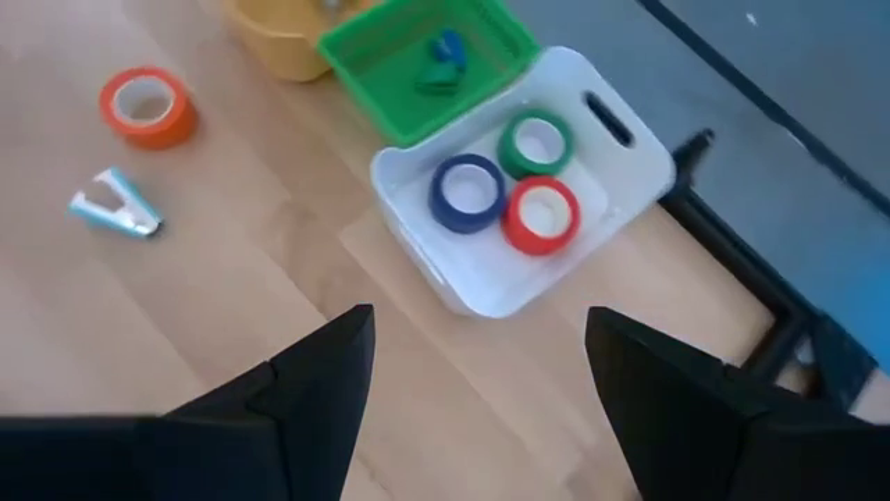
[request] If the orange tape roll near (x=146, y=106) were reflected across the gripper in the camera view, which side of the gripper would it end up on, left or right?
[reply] right
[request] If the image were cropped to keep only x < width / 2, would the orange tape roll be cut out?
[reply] no
